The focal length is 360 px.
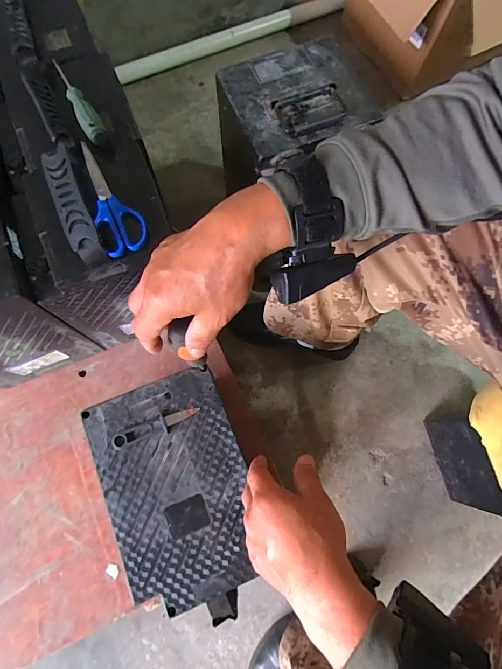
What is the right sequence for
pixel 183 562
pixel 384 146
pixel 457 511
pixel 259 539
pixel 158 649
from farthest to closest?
pixel 457 511 > pixel 158 649 > pixel 183 562 > pixel 259 539 > pixel 384 146

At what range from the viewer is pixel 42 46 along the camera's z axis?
19.08 inches

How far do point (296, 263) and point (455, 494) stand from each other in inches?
23.97

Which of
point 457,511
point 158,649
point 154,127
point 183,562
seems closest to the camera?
point 183,562

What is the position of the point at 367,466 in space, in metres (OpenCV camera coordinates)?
(0.227, 0.257, 0.711)

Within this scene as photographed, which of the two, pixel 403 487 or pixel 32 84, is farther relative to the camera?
pixel 403 487

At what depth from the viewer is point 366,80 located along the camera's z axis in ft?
2.997

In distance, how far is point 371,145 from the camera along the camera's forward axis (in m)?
0.254

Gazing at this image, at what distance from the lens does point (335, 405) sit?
746 mm

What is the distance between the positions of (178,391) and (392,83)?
933 millimetres

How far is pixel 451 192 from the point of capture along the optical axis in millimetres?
257

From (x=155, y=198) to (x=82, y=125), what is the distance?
0.127 m

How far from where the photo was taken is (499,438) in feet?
1.609

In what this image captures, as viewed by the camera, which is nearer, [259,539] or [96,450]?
[259,539]

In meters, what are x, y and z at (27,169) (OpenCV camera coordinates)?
(-0.275, -0.203, 0.448)

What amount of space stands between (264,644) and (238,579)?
1.014ft

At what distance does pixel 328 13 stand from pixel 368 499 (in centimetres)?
122.1

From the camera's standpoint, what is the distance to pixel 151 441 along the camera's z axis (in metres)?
0.468

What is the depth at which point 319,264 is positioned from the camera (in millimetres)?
301

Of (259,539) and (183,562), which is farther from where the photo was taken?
(183,562)

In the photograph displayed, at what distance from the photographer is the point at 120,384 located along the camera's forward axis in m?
0.628

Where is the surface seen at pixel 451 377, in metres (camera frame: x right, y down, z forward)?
(0.416, 0.090, 0.755)

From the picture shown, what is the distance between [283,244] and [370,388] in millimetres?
562
